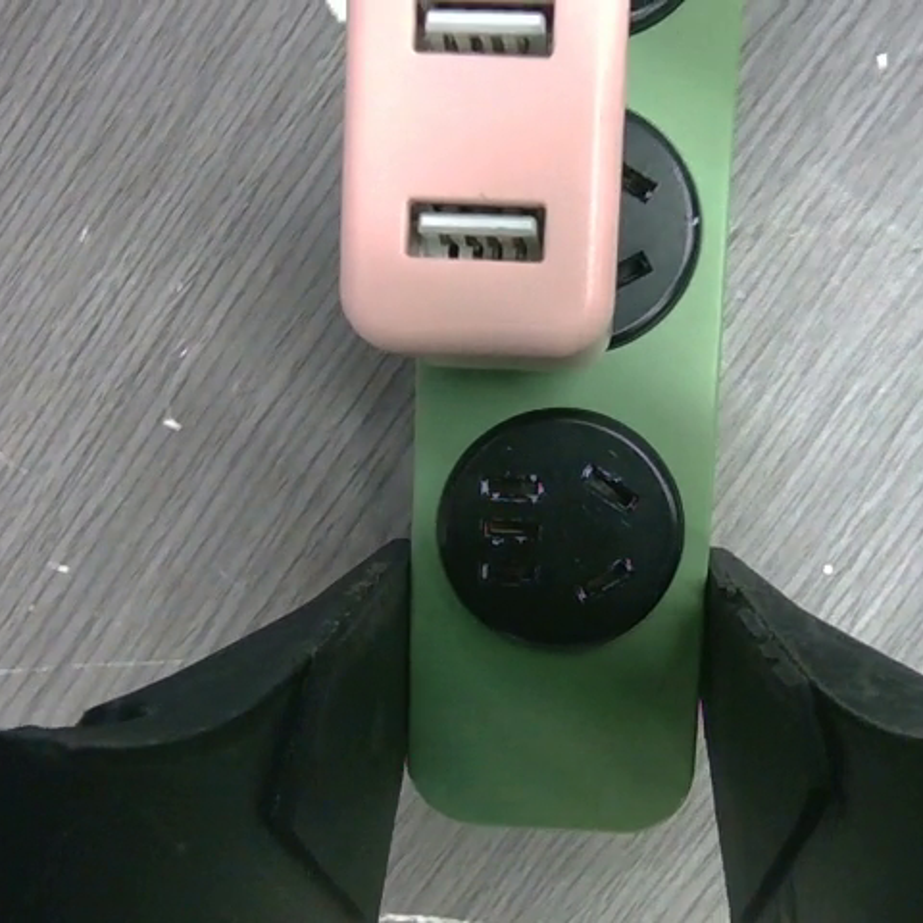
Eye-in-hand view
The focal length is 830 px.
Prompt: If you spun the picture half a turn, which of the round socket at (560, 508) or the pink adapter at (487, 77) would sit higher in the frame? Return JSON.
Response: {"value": "the round socket"}

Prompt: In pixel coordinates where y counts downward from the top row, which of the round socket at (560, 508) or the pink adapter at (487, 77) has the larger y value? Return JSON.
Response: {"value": "the round socket"}

